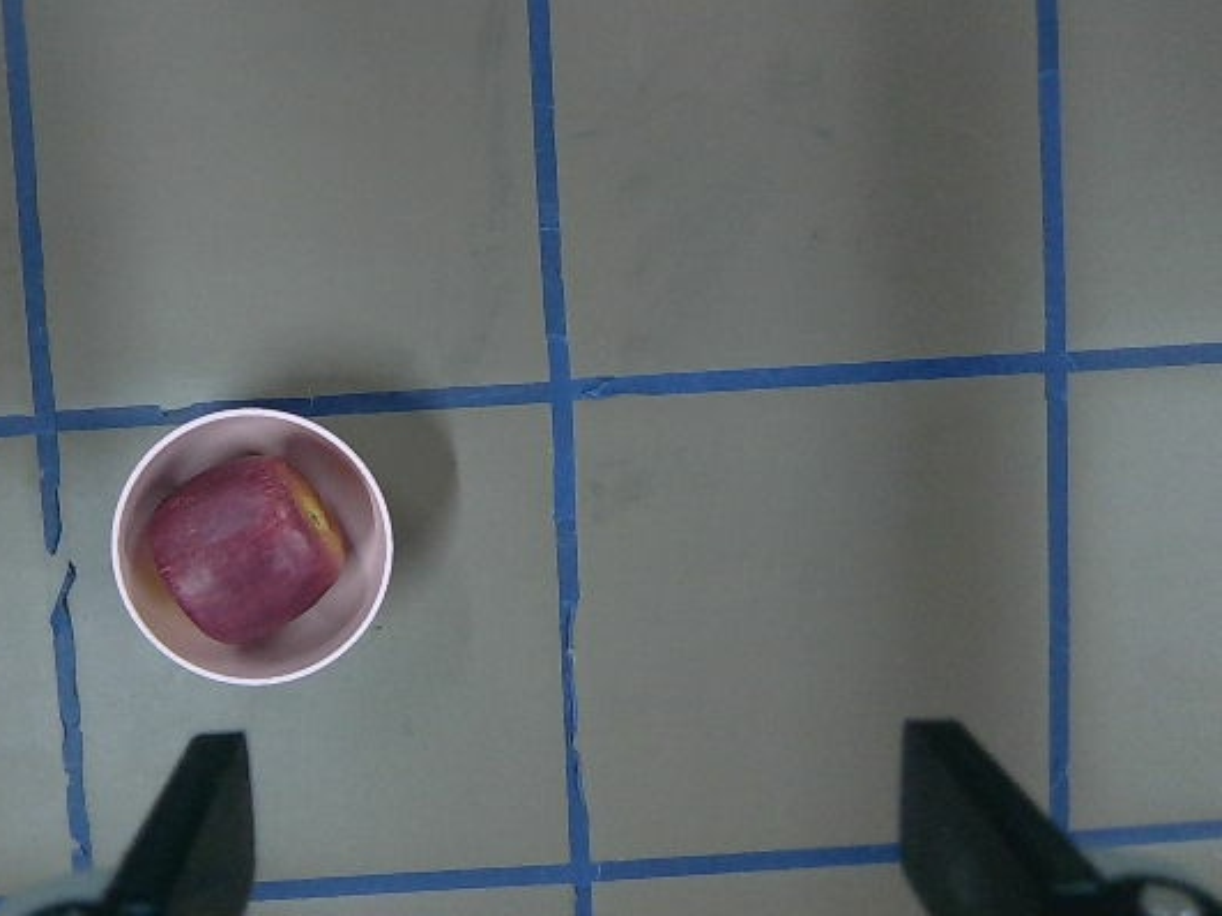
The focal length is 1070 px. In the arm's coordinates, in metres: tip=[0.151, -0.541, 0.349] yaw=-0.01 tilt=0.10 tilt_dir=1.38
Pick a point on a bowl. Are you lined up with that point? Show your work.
Bowl: pixel (314, 640)
Spot straight below the gripper: (511, 481)
Gap right in the picture ≈ -0.090 m
Gap up in the picture ≈ -0.065 m
Picture right, in the arm's axes = (cos(yaw), sin(yaw)) = (cos(-0.01), sin(-0.01)) = (1.000, -0.010)
Picture up, in the arm's axes = (-sin(yaw), cos(yaw)) = (0.010, 1.000)
Move = gap right * picture right + gap up * picture up = -0.090 * (1.000, -0.010) + (-0.065) * (0.010, 1.000) = (-0.091, -0.064) m
New position = tip + move = (0.151, -0.541) + (-0.091, -0.064) = (0.060, -0.605) m
Length of the move = sqrt((-0.091)^2 + (-0.064)^2) = 0.111 m
Lined up (within 0.02 m)? 0.111 >= 0.02, so no
